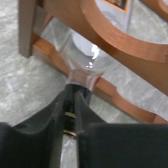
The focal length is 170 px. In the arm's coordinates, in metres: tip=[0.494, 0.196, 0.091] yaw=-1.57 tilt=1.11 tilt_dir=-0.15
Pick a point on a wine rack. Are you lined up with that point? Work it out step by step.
Wine rack: at (141, 56)
Where the gripper would land if it went straight down: (54, 101)
Gap right in the image ~ 0.039 m
Gap up in the image ~ 0.024 m
Image right, in the arm's axes = (cos(yaw), sin(yaw)) = (cos(-1.57), sin(-1.57)) = (0.001, -1.000)
Image up, in the arm's axes = (-sin(yaw), cos(yaw)) = (1.000, 0.001)
Move = gap right * image right + gap up * image up = 0.039 * (0.001, -1.000) + 0.024 * (1.000, 0.001) = (0.024, -0.039) m
Target = tip + move = (0.494, 0.196) + (0.024, -0.039) = (0.518, 0.157) m
Length of the move = sqrt(0.024**2 + (-0.039)**2) = 0.046 m
Lined up (within 0.02 m)? 0.046 >= 0.02, so no
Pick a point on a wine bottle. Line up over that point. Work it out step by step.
Wine bottle: at (83, 48)
Where the gripper would land if it went straight down: (54, 101)
Gap right in the image ~ 0.015 m
Gap up in the image ~ 0.049 m
Image right, in the arm's axes = (cos(yaw), sin(yaw)) = (cos(-1.57), sin(-1.57)) = (0.001, -1.000)
Image up, in the arm's axes = (-sin(yaw), cos(yaw)) = (1.000, 0.001)
Move = gap right * image right + gap up * image up = 0.015 * (0.001, -1.000) + 0.049 * (1.000, 0.001) = (0.049, -0.015) m
Target = tip + move = (0.494, 0.196) + (0.049, -0.015) = (0.543, 0.181) m
Length of the move = sqrt(0.049**2 + (-0.015)**2) = 0.051 m
Already lined up (within 0.02 m)? 0.051 >= 0.02, so no
